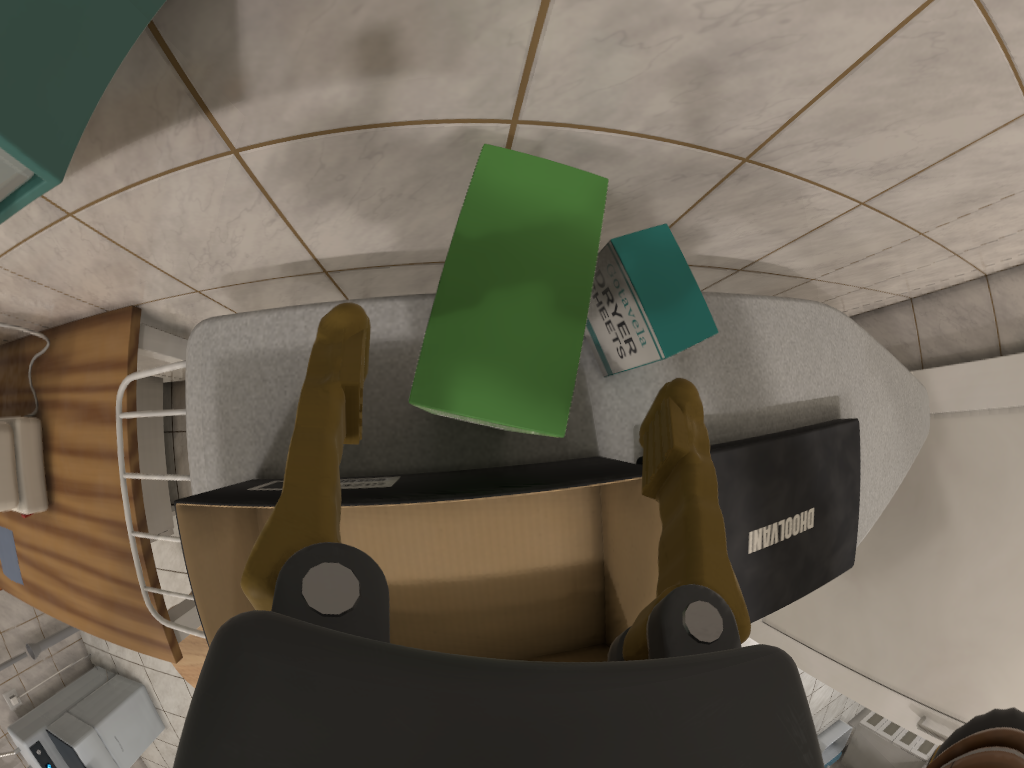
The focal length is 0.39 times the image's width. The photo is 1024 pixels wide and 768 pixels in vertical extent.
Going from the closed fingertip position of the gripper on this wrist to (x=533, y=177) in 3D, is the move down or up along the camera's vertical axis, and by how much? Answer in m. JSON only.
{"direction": "up", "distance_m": 0.095}

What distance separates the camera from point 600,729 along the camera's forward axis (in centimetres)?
3.2

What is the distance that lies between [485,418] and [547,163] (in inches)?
4.96

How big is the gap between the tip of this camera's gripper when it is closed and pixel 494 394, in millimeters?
25

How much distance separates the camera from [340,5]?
0.370ft

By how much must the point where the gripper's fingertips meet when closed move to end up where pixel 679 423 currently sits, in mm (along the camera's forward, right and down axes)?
(-21, 50, 16)

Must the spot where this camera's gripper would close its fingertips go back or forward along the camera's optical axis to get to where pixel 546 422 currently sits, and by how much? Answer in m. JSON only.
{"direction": "forward", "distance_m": 0.025}

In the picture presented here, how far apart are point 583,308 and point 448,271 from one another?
6.0 centimetres

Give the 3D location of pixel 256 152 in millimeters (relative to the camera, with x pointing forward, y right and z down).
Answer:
(205, -180, -163)

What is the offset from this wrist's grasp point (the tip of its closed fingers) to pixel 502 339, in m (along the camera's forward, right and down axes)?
(0.025, -0.005, -0.015)

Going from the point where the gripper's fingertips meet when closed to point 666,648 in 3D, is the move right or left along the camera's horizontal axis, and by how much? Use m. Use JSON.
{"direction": "right", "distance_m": 0.025}

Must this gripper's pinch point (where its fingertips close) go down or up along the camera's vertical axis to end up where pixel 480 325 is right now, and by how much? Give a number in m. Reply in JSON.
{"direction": "up", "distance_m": 0.020}

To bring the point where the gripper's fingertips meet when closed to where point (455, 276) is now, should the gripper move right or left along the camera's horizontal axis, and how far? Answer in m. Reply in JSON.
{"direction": "left", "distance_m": 0.025}

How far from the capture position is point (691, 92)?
0.620 feet

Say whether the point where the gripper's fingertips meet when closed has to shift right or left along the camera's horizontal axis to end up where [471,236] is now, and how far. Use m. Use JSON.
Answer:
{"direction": "left", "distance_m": 0.019}

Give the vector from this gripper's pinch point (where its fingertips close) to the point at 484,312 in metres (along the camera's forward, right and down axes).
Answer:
(0.025, -0.013, -0.026)

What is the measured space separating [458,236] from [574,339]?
0.220 ft

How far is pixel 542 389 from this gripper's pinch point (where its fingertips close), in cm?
2.8

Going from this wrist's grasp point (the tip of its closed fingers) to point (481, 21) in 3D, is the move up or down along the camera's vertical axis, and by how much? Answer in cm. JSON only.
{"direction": "up", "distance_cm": 17.9}

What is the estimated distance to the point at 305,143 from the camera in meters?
0.212
